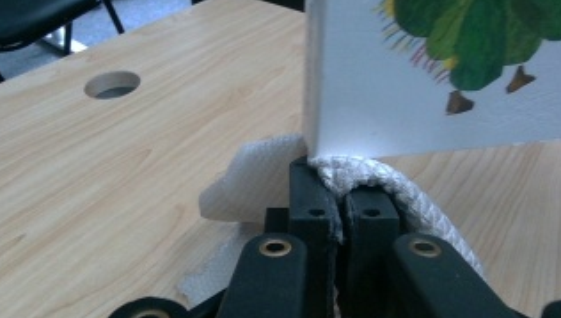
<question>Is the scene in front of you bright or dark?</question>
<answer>Bright</answer>
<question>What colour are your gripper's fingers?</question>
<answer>Black</answer>
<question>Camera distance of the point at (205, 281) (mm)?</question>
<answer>203</answer>
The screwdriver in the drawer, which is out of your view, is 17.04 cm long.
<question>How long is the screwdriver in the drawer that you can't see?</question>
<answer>17.04 cm</answer>
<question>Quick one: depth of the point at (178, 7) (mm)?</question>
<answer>2031</answer>
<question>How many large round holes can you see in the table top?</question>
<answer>One</answer>
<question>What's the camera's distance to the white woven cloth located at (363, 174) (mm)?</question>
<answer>95</answer>
